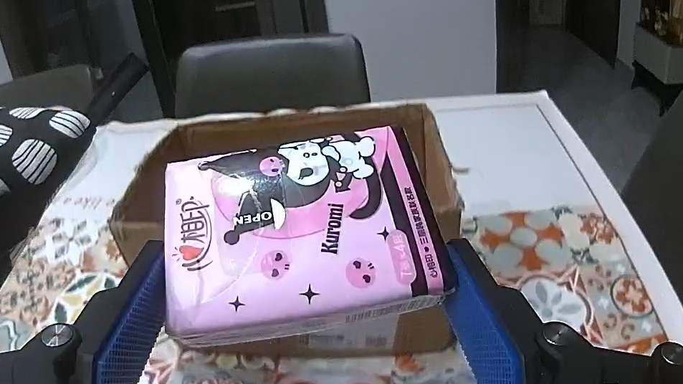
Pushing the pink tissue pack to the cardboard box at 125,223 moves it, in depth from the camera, farther
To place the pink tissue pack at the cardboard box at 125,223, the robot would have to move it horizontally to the left in the image.
